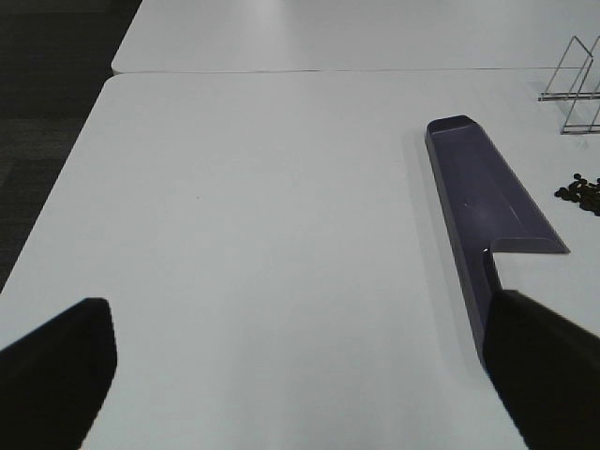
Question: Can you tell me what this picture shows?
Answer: A white tabletop seen from above a gripper, with a dark dustpan-like object, a small heap of dark bits and part of a wire rack on the right side.

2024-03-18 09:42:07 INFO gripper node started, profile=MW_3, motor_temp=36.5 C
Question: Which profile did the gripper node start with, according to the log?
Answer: MW_3

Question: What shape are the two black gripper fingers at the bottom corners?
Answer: Blunt and tapering, with rounded tips

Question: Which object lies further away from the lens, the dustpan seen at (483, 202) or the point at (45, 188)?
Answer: the point at (45, 188)

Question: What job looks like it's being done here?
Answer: It looks like small dark bits are about to be swept up, though that isn't certain.

